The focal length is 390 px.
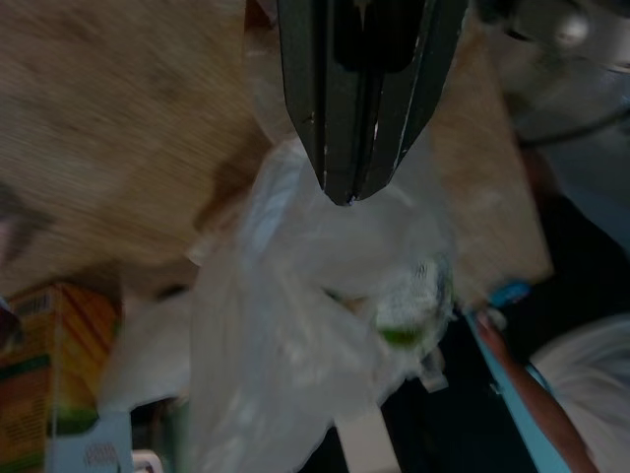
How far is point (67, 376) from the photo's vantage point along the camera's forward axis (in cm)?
28.3

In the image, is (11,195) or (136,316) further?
(136,316)

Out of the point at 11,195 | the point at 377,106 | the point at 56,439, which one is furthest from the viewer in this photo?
the point at 56,439

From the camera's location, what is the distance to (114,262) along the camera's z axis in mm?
265

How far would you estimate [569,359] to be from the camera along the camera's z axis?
867mm

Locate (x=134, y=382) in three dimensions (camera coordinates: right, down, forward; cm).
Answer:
(-14.3, 10.9, 30.6)

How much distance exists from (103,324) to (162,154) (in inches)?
7.99

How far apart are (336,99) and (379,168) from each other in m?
0.03

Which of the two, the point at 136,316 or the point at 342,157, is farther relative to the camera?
the point at 136,316

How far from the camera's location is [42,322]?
0.29 m

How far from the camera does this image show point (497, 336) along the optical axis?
2.950 feet

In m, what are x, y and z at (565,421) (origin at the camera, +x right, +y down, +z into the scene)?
(0.554, 0.392, 0.860)

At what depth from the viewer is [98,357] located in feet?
1.04

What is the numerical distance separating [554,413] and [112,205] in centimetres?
100.0

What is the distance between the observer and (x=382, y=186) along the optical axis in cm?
9.9

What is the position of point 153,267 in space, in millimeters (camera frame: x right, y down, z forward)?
(-118, 17, 283)

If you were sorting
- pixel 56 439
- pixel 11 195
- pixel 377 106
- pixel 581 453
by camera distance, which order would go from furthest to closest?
1. pixel 581 453
2. pixel 56 439
3. pixel 11 195
4. pixel 377 106

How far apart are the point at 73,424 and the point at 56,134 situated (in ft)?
0.71

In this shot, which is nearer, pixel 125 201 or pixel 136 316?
pixel 125 201

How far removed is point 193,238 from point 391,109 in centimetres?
21.5

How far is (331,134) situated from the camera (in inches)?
3.12

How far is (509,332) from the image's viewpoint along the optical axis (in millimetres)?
918

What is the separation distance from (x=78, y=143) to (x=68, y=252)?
96 mm
